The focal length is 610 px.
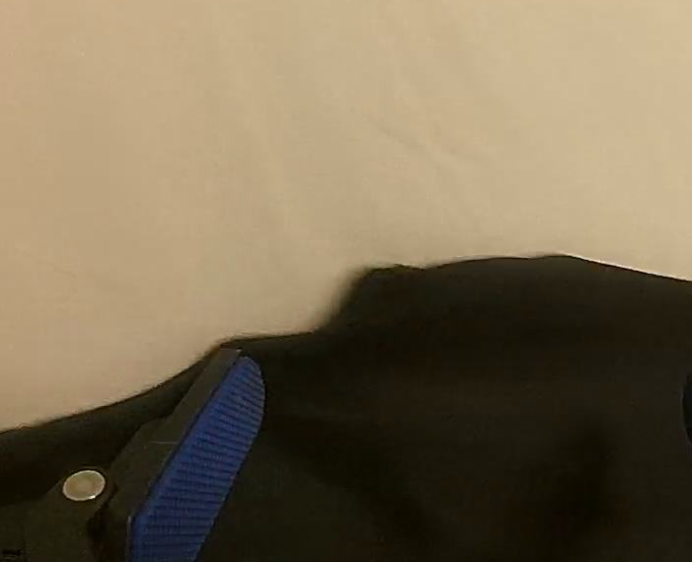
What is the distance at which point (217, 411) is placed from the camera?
104 millimetres

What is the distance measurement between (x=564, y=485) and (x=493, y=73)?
0.14 meters

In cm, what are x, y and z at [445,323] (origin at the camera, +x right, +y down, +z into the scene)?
(2.5, 1.1, 15.4)

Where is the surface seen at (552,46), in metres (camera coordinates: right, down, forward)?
(0.084, -0.097, 0.232)

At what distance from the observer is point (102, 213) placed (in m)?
0.14

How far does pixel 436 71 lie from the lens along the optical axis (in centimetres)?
20.0

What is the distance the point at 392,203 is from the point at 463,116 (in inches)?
1.89

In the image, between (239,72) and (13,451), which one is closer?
(13,451)

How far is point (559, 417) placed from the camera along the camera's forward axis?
0.15 m

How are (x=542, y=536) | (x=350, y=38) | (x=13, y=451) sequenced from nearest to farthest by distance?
(x=13, y=451) → (x=542, y=536) → (x=350, y=38)

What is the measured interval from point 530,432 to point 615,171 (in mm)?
120

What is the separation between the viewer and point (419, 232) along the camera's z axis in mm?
172

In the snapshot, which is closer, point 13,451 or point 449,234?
point 13,451

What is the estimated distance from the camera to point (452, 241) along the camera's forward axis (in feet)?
0.57

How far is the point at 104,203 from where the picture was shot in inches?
5.53

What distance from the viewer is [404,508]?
13.1cm

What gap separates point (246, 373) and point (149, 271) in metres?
0.04

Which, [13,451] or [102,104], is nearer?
[13,451]

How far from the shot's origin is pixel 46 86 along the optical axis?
0.480ft

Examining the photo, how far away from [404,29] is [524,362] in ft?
0.40

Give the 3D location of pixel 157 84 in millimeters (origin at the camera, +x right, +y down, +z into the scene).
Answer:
(-54, -52, 158)

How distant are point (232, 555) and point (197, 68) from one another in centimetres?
12.6

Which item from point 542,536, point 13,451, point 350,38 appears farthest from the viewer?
point 350,38
